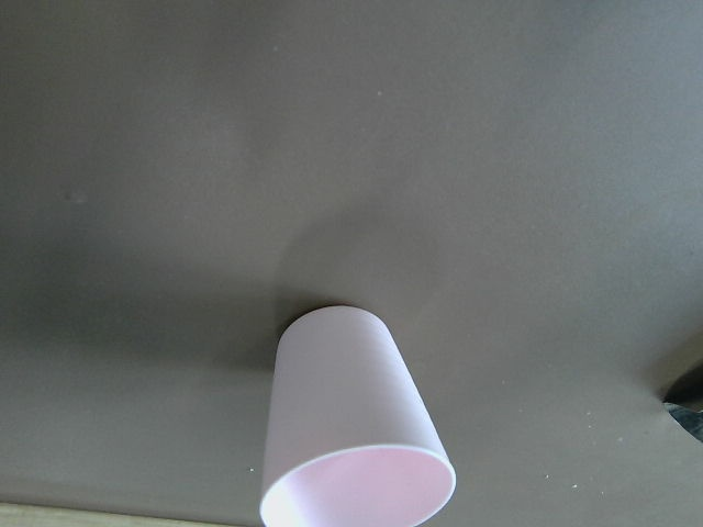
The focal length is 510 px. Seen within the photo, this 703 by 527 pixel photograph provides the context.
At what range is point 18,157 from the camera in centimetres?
17.6

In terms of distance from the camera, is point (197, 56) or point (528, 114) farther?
point (528, 114)

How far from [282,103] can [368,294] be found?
101mm

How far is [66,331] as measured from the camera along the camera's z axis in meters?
0.229

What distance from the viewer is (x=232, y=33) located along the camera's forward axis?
0.161 m

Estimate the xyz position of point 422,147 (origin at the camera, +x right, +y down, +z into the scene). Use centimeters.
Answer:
(2.7, -4.4, 19.7)

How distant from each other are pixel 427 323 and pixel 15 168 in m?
0.189

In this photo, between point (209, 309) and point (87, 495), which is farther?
point (87, 495)

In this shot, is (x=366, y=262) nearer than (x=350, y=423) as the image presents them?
No

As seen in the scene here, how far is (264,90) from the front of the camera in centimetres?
17.4

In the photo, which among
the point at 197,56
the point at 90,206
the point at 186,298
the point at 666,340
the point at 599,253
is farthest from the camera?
the point at 666,340

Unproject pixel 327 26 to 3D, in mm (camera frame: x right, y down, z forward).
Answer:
(-8, -76, 164)

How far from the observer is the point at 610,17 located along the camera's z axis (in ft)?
0.575

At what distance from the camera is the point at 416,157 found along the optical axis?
19.9 centimetres

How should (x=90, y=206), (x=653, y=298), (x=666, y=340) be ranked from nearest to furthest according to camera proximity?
(x=90, y=206) < (x=653, y=298) < (x=666, y=340)

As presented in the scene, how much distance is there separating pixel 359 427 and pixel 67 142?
0.141 metres

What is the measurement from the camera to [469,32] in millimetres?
171

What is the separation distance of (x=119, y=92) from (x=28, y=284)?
98mm

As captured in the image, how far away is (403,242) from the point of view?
0.738ft

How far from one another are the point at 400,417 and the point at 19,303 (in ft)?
0.549

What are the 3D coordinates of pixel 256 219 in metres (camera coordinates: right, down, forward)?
(-0.039, -0.017, 0.206)

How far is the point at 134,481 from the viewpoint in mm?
316

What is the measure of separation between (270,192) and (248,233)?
22 millimetres
